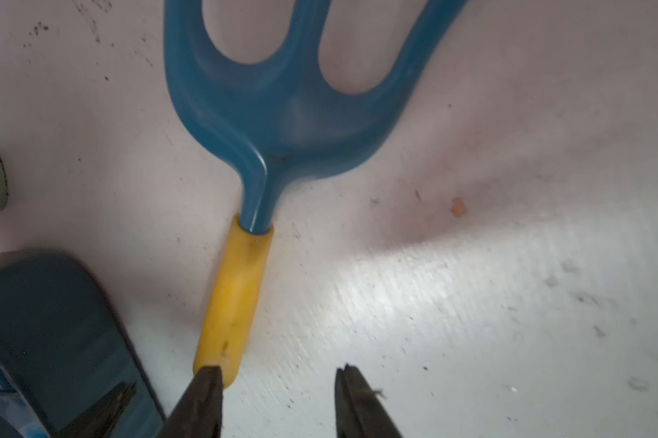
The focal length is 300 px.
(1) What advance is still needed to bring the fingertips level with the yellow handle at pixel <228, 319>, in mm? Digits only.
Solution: 41
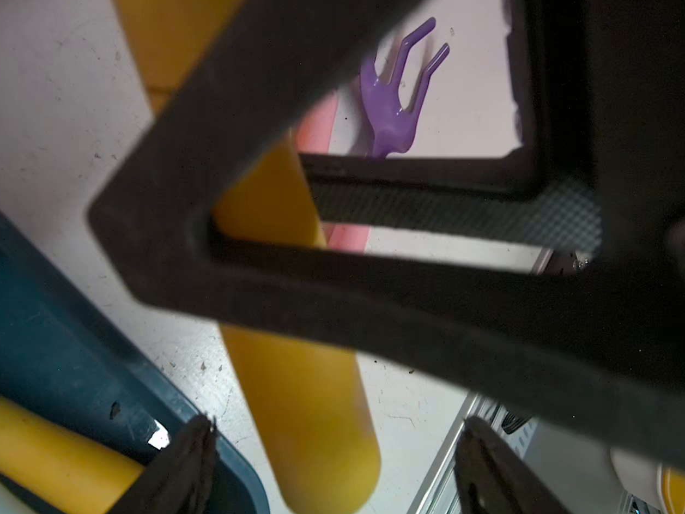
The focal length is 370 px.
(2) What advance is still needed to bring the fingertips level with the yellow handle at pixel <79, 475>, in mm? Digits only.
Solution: 23
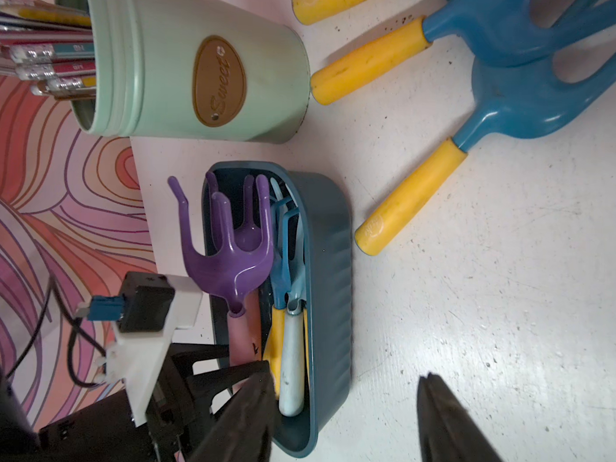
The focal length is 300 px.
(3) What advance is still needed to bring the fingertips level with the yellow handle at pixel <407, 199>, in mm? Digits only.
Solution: 131
